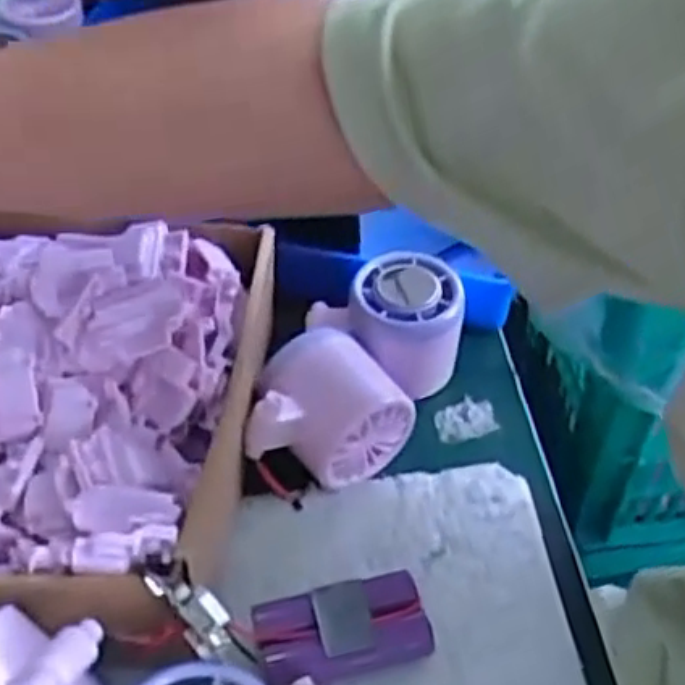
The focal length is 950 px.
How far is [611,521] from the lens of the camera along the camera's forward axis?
80.7cm

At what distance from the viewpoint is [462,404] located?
0.476m

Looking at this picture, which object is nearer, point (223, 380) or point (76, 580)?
point (76, 580)

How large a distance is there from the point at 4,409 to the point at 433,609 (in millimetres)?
192

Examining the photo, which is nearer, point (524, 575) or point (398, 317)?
point (524, 575)

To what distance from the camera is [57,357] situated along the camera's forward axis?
1.325 ft

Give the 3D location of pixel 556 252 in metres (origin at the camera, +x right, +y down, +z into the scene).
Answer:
(0.074, -0.031, 0.323)

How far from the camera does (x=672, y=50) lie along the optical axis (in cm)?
25.4

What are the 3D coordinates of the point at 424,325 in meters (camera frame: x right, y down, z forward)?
(0.038, -0.008, 0.445)

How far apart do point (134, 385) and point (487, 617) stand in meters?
0.175

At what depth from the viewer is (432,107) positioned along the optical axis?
307 millimetres

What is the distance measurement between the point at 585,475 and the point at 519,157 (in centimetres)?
47.9

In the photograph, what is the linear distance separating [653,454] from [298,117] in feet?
1.573

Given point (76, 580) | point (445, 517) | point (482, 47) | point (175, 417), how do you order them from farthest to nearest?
point (445, 517), point (175, 417), point (76, 580), point (482, 47)

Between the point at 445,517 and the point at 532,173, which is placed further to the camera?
the point at 445,517

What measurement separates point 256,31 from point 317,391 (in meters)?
0.156

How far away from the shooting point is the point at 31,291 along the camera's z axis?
0.418 meters

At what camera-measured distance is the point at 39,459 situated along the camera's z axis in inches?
15.20

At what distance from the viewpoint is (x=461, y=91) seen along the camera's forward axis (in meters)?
0.299

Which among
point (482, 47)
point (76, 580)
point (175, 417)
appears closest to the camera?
point (482, 47)

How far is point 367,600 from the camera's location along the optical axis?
0.380 m

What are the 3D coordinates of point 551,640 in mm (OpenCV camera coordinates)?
(86, 122, 388)

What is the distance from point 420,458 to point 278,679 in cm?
12.8
